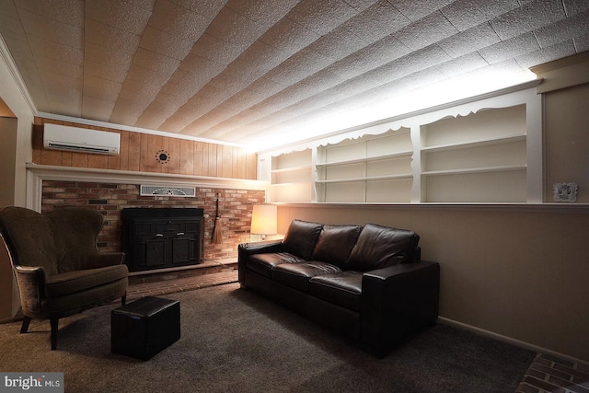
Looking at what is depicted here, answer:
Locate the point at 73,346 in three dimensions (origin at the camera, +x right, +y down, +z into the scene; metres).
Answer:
(-1.64, 1.11, 2.10)

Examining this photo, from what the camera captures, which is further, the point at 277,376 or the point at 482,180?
the point at 482,180

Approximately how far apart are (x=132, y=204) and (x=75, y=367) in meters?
2.53

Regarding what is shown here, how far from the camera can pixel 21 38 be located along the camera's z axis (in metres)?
1.94

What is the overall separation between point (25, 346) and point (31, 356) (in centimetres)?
21

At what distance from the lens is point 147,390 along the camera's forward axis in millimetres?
1621

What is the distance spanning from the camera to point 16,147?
8.70 feet

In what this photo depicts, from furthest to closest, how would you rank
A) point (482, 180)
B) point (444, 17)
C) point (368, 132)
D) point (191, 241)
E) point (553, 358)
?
point (191, 241) > point (368, 132) > point (482, 180) > point (553, 358) > point (444, 17)

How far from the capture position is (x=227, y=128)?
13.7 feet

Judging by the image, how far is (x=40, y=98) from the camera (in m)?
3.06

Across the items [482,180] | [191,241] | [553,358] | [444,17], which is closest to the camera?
[444,17]

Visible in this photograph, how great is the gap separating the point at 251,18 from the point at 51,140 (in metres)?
3.28

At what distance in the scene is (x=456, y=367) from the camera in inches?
74.7

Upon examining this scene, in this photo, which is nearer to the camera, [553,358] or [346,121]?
[553,358]

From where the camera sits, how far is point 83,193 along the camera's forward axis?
3.66 metres

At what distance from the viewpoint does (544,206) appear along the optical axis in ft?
6.82

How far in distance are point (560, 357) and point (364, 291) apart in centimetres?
145

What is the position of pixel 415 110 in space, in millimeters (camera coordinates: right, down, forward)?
(1255, -888, 2949)

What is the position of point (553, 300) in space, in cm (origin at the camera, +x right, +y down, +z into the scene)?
(189, 76, 208)

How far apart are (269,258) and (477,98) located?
2.61 m

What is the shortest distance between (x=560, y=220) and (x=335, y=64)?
2.02 meters

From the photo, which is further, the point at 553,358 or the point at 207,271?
the point at 207,271

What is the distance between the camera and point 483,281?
2422 millimetres
